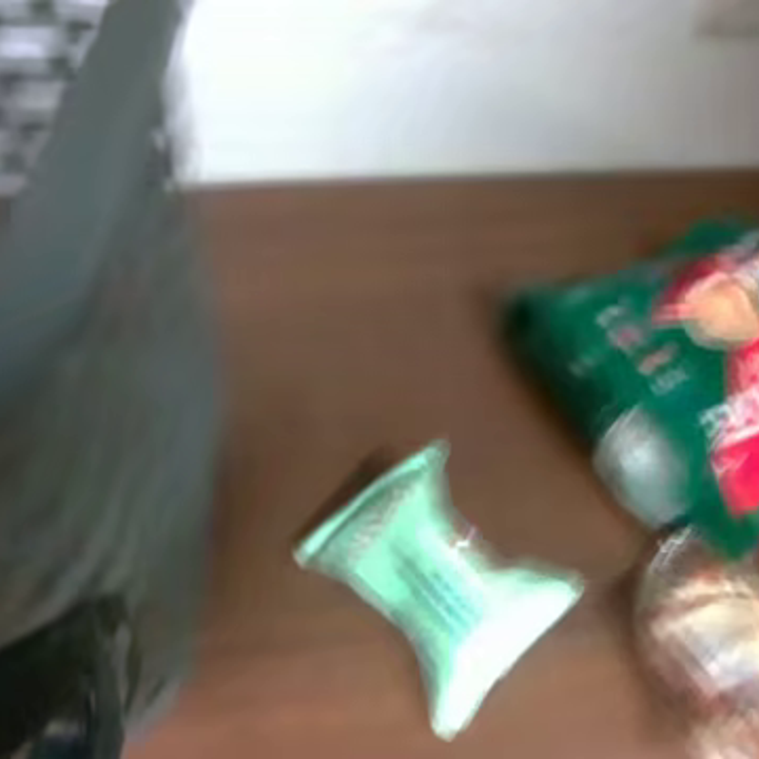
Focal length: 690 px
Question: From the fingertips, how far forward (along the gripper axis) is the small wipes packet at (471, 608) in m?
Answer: 0.179 m

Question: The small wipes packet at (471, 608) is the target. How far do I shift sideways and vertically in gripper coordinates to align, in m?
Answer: 0.004 m left, then 0.165 m down

